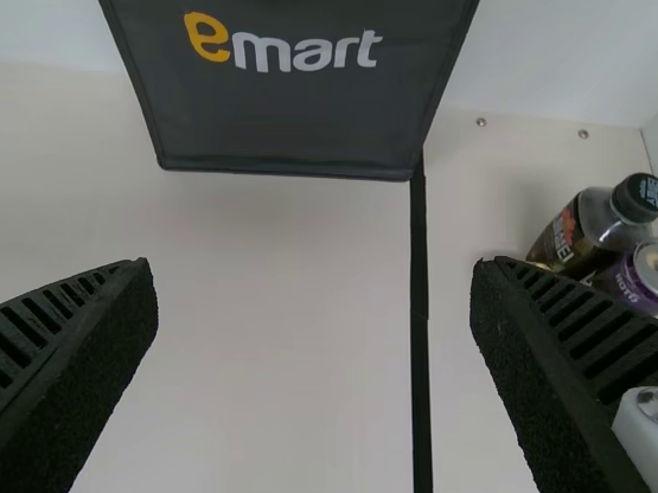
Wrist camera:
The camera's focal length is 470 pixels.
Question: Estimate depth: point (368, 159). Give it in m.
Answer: Roughly 0.516 metres.

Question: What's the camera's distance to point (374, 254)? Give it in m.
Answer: Its depth is about 0.505 metres.

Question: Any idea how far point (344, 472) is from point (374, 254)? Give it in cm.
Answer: Somewhere around 21.6 centimetres.

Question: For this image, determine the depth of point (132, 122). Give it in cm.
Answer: Point (132, 122) sits about 56.2 centimetres away.

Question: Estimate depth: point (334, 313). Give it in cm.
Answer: Depth: 47.4 centimetres.

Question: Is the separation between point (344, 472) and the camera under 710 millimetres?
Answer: Yep

